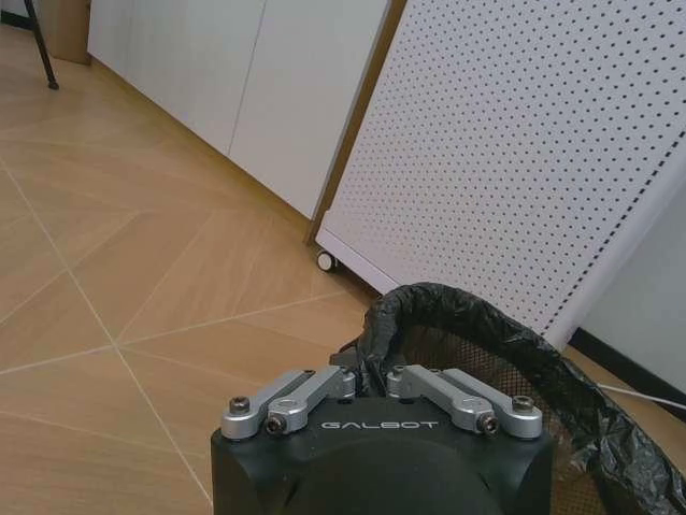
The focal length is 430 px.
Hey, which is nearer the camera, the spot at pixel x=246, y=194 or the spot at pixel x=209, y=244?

spot at pixel x=209, y=244

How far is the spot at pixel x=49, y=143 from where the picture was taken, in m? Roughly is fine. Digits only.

1.12

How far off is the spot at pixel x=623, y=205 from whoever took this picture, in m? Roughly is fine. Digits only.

0.61

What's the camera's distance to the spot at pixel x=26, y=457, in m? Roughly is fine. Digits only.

0.44

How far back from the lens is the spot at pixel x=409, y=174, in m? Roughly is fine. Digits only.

0.84

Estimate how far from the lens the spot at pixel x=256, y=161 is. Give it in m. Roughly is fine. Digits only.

1.19

